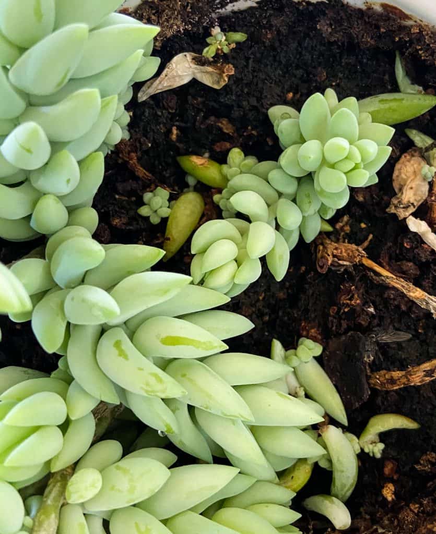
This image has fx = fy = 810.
Out of the baby succulent plantlet at (383,426) and the pale green succulent leaf at (188,489), which is closer in?
Answer:
the pale green succulent leaf
What's the camera's distance to the fallen succulent leaf at (186,74)?
Answer:
0.207 m
how far is it the succulent cluster at (237,250) to the succulent plant at (222,41)
Answer:
0.059 m
From where this photo was taken, how far away is the succulent cluster at (237,250)?
Answer:
0.185 m
